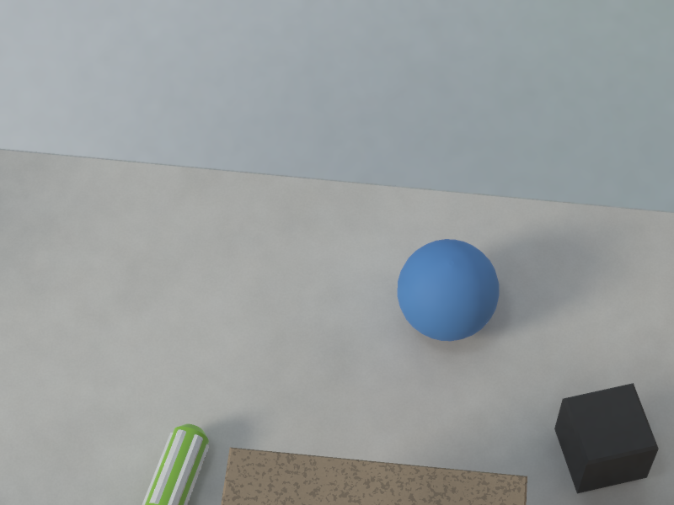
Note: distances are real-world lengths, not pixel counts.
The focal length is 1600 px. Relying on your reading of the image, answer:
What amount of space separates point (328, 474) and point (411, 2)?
3.918 feet

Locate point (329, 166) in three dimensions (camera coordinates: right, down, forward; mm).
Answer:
(-7, -85, 1585)

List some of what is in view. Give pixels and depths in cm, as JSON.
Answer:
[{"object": "ball", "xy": [448, 289], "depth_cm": 65.1}]

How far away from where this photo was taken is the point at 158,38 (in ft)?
5.481

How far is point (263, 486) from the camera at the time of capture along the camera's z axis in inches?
21.86

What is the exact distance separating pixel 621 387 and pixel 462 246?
8.7 cm

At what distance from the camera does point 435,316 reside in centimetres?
65.5

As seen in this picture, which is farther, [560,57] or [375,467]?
[560,57]

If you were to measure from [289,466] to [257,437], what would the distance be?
0.333 feet

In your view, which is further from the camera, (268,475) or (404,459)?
(404,459)

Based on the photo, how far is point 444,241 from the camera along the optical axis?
666mm

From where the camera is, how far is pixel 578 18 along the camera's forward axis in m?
1.688

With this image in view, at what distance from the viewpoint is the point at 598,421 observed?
24.84 inches

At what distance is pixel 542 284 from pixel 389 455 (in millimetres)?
106

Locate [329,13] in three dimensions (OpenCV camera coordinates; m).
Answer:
(-0.008, -0.252, 1.689)

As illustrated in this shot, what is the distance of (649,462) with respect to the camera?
63.6 cm

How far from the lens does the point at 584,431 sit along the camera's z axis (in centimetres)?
62.9

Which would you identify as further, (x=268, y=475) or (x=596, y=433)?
(x=596, y=433)
